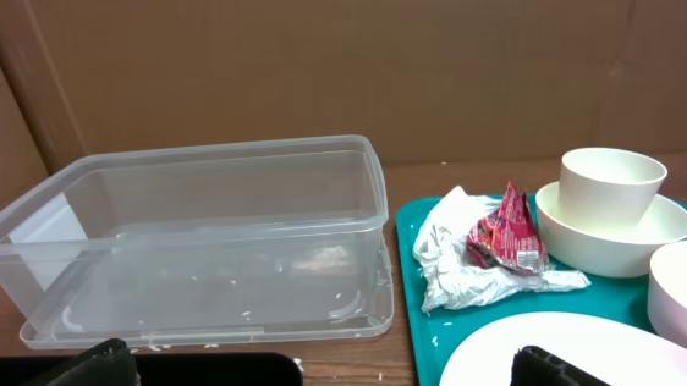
Sliding the camera sideways to centre the white bowl at [682, 262], which way should it move, right or left? Answer: right
Splitting the image down the middle and listing items per half, on which half's list, left or right, does the large round white plate at [644, 365] appear? Answer: right
If this photo were placed immediately to the left of another photo, would the large round white plate at [644, 365] be closer to the join than to this photo's outer edge? Answer: yes
